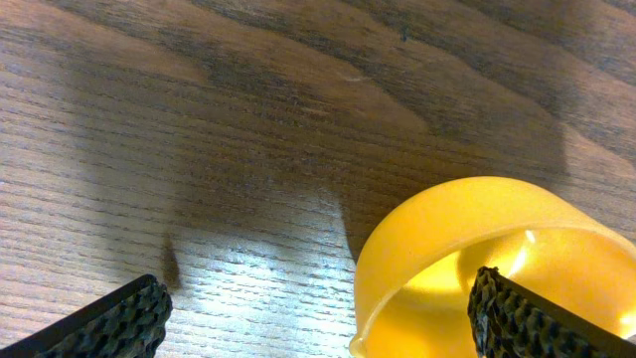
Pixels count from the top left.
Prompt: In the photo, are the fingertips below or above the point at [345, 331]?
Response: The fingertips appear above the point at [345, 331] in the photo.

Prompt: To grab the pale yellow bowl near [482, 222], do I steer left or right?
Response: Compared with the jaws, the pale yellow bowl near [482, 222] is off to the right.

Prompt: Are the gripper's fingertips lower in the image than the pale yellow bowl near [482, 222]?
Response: Yes.

